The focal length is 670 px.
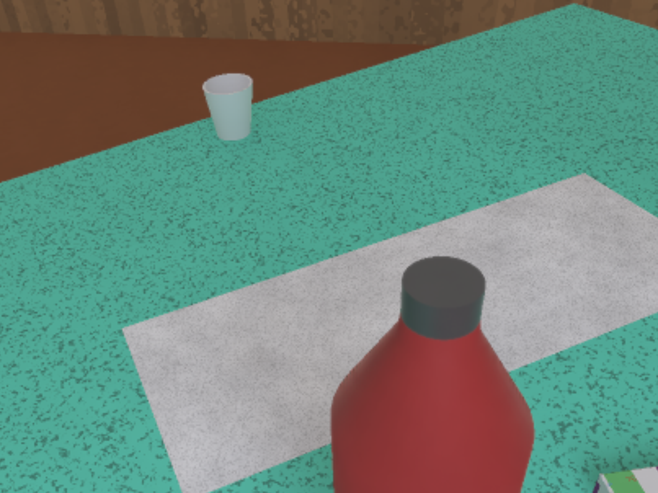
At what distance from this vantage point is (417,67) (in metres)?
1.187

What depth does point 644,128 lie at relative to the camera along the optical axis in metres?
0.982

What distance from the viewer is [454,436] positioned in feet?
0.860

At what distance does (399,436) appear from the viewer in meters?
0.266

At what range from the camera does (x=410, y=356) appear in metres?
0.261

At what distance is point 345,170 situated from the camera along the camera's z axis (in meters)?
0.930
